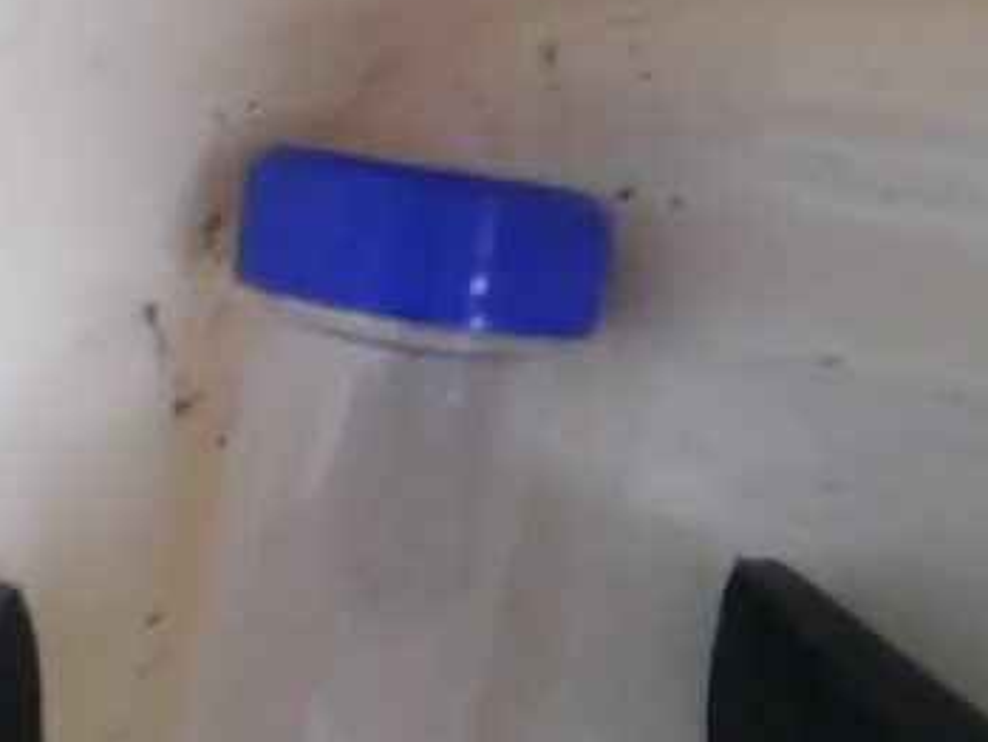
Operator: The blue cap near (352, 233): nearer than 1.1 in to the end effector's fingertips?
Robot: No.
